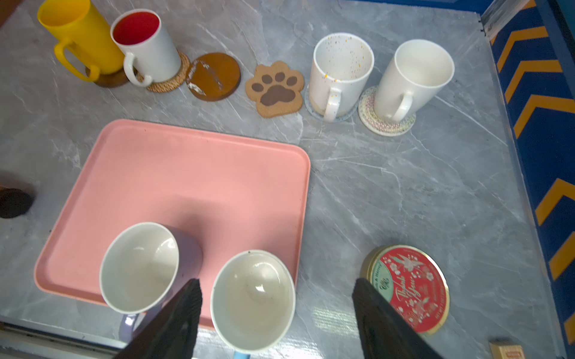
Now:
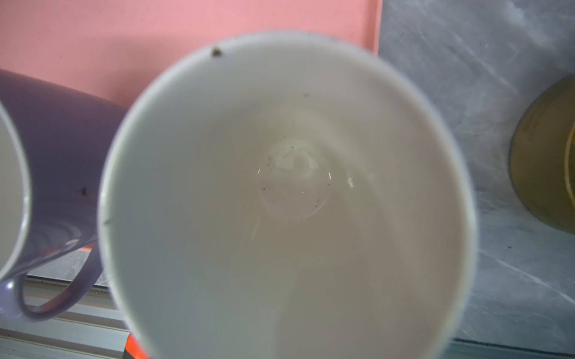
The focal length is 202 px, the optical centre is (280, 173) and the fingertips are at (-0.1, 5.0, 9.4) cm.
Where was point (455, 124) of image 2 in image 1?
[337, 262]
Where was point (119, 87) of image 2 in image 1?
[185, 221]
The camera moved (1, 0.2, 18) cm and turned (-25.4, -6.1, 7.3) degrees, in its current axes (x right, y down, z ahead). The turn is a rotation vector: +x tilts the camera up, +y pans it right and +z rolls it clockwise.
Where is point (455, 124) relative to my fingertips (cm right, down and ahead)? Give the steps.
Same point in image 1: (337, 262)
Lens distortion: small
With the camera's turn undone = (337, 262) rotated by (25.4, 6.1, -7.3) degrees = (361, 160)
Parallax in x = 361 - 455 = -94 px
Pixels from centre = 361 - 280 = 81 px
Depth = (focal length * move right - pixels from centre * move ahead) / parallax = (202 * 1 - 81 * 18) / (-94) = (202 - 1458) / (-94) = -1256 / (-94) = 13.4 cm
Right of the camera: about 11.7 cm
Down from the camera: about -3.1 cm
Offset = (right, down, depth) - fingertips = (11.7, -3.1, 13.4) - (-0.1, 5.0, 9.4) = (11.8, -8.1, 4.0) cm
Is that point where the fingertips would close? no
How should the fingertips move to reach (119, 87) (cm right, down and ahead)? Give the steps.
Same point in image 1: (185, 221)
Lens distortion: small
With the camera's turn undone = (185, 221) rotated by (25.4, 6.1, -7.3) degrees = (212, 140)
Parallax in x = 212 - 119 = 93 px
Pixels from centre = 212 - 280 = -68 px
Depth = (focal length * move right - pixels from centre * move ahead) / parallax = (202 * 1 - (-68) * 18) / 93 = (202 - (-1224)) / 93 = 1426 / 93 = 15.3 cm
Right of the camera: about -12.2 cm
Down from the camera: about -6.1 cm
Offset = (right, down, depth) - fingertips = (-12.2, -6.1, 15.3) - (-0.1, 5.0, 9.4) = (-12.1, -11.1, 5.9) cm
Is that point where the fingertips would close? no
